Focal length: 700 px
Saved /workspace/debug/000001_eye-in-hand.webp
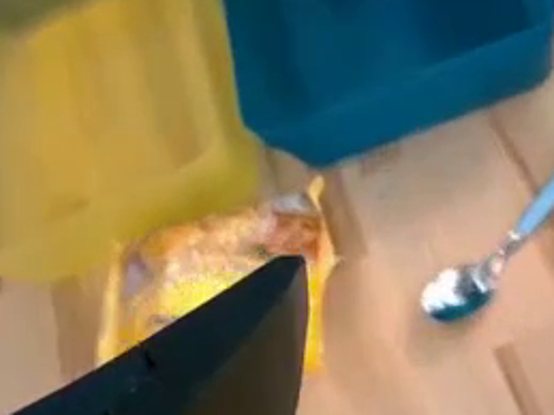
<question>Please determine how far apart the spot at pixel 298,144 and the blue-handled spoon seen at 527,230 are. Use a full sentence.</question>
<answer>The spot at pixel 298,144 and the blue-handled spoon seen at 527,230 sit about 137 millimetres from each other.</answer>
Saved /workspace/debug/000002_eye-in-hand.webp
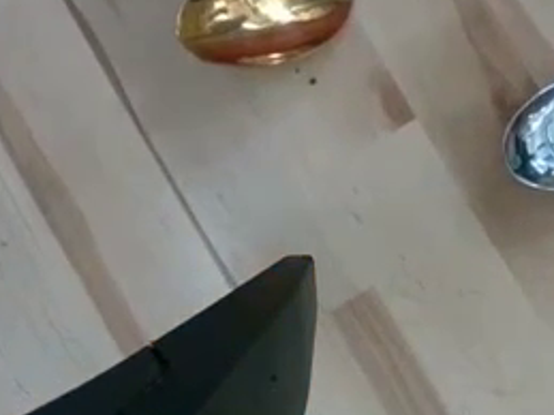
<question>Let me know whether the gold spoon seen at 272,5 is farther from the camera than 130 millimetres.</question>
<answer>Yes.</answer>
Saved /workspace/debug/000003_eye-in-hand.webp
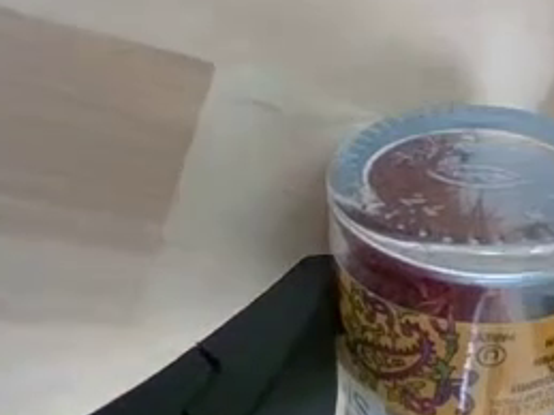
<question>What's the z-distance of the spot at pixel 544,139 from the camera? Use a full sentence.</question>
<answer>Along the camera's viewing axis, the spot at pixel 544,139 is 96 millimetres out.</answer>
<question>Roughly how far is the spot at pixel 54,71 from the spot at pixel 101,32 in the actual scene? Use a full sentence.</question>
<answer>The Euclidean distance from the spot at pixel 54,71 to the spot at pixel 101,32 measures 7 millimetres.</answer>
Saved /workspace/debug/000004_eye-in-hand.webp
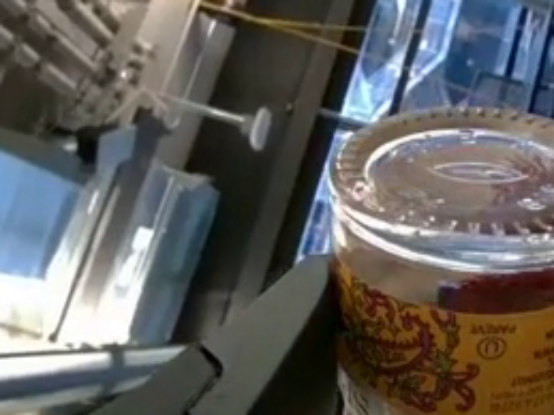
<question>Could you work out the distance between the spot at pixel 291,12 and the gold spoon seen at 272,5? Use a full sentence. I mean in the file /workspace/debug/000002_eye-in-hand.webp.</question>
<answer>The distance of the spot at pixel 291,12 from the gold spoon seen at 272,5 is about 6 millimetres.</answer>
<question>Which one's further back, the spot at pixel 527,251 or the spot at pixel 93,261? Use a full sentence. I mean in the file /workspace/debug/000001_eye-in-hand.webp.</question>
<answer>Between the spot at pixel 93,261 and the spot at pixel 527,251, the one that lies farther from the camera is the spot at pixel 93,261.</answer>
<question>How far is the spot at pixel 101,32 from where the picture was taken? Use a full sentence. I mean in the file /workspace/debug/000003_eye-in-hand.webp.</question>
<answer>The photo places the spot at pixel 101,32 at a depth of 91 millimetres.</answer>
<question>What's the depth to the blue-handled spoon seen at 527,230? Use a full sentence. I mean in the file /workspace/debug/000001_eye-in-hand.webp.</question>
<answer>The estimated depth of the blue-handled spoon seen at 527,230 from the camera is 362 millimetres.</answer>
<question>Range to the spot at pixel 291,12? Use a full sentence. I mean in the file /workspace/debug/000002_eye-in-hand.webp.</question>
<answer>Relative to the camera, the spot at pixel 291,12 sits at a depth of 229 millimetres.</answer>
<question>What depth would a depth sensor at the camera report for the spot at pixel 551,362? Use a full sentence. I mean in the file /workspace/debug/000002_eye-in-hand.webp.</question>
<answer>The distance from the camera to the spot at pixel 551,362 comes out to 237 millimetres.</answer>
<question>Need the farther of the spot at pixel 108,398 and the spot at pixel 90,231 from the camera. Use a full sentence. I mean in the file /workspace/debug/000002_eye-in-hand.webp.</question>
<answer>Looking at the spot at pixel 108,398 and the spot at pixel 90,231, the one further back is the spot at pixel 90,231.</answer>
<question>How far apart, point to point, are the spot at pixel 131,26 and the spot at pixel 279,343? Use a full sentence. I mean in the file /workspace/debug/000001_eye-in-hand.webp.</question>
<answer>The vector from the spot at pixel 131,26 to the spot at pixel 279,343 has a length of 518 millimetres.</answer>
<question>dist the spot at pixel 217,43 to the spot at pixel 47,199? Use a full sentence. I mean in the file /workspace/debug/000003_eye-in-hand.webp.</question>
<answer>The vector from the spot at pixel 217,43 to the spot at pixel 47,199 has a length of 31 millimetres.</answer>
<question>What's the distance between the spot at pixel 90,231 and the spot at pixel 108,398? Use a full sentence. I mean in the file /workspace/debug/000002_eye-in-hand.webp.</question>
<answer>The real-world distance between the spot at pixel 90,231 and the spot at pixel 108,398 is approximately 199 millimetres.</answer>
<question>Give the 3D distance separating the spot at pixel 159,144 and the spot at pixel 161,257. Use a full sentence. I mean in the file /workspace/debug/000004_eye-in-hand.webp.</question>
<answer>Going straight from the spot at pixel 159,144 to the spot at pixel 161,257 covers 679 millimetres.</answer>
